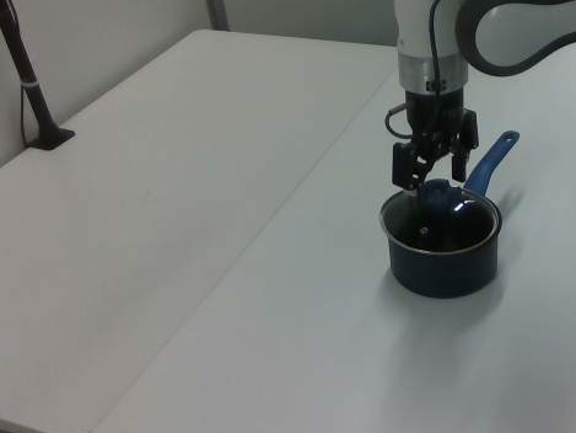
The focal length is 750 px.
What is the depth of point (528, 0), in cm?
75.5
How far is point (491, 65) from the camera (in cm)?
79.3
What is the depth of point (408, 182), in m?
0.956
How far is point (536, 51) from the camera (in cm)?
77.8
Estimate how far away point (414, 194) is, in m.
0.985
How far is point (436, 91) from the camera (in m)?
0.902
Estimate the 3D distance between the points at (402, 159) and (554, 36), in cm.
25.8
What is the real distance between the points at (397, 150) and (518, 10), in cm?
25.7
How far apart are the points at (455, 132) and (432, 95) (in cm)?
7.8
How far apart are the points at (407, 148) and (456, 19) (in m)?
0.169
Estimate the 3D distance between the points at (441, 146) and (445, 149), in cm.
2.3
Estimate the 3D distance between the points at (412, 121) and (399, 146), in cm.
3.7
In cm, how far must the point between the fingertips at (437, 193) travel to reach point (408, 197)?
6.1
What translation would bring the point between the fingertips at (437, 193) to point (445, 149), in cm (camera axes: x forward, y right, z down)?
-4.3, 0.7, -5.7
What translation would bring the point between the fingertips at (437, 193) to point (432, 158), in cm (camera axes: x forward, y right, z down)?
-6.7, -1.0, -4.4
